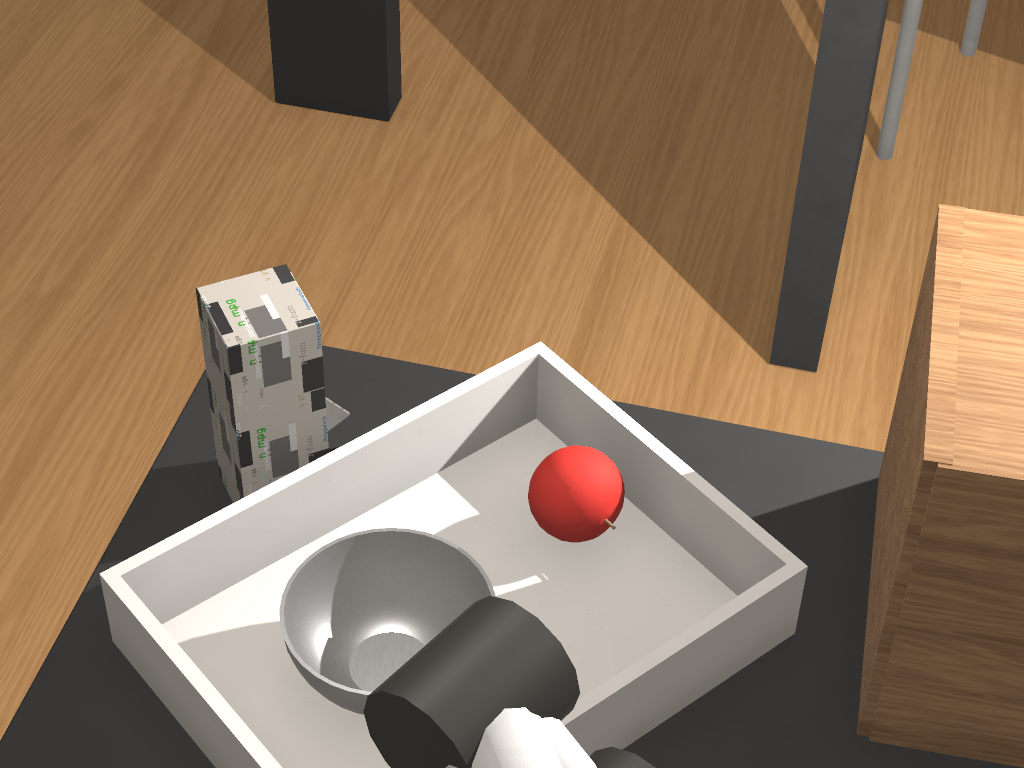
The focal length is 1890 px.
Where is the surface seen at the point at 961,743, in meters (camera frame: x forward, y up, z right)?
(1.309, -0.249, 0.311)

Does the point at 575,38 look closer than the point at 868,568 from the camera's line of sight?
No

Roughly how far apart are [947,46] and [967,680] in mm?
2443

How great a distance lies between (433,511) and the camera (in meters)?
1.473

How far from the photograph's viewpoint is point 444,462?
1.502 m

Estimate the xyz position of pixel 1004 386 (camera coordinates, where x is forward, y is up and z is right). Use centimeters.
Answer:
(119.0, -0.2, 31.0)

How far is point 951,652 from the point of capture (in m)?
1.247

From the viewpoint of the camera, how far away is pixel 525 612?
3.377ft

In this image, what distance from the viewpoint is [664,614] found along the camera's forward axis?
4.602 feet

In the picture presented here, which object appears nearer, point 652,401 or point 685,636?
point 685,636

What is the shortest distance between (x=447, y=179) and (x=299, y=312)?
6.085 feet

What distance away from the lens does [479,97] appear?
3.358m

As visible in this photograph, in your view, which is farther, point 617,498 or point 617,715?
point 617,498

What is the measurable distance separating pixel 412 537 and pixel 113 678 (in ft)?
0.774

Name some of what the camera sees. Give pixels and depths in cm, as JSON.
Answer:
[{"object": "bowl", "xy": [373, 607], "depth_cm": 138.6}]

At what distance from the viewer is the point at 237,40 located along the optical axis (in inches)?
136.77

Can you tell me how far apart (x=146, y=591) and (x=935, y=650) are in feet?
1.811

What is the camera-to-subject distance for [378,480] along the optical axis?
1.458m
